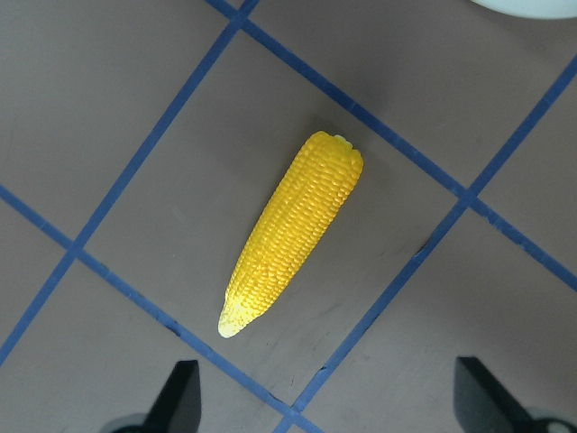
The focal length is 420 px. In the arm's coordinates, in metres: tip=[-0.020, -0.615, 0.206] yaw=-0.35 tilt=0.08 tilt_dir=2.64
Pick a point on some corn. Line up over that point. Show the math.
Corn: at (323, 173)
Spot straight below the gripper: (324, 262)
Offset right in the picture ~ 0.000 m
Offset up in the picture ~ 0.077 m
Picture right, in the arm's axes = (cos(yaw), sin(yaw)) = (cos(-0.35), sin(-0.35)) = (0.939, -0.343)
Picture up, in the arm's axes = (-sin(yaw), cos(yaw)) = (0.343, 0.939)
Move = offset right * picture right + offset up * picture up = 0.000 * (0.939, -0.343) + 0.077 * (0.343, 0.939) = (0.026, 0.072) m
Target = tip + move = (-0.020, -0.615) + (0.026, 0.072) = (0.006, -0.543) m
Distance to move = sqrt(0.026**2 + 0.072**2) = 0.077 m
Lined up before moving (within 0.02 m)? 0.077 >= 0.02, so no
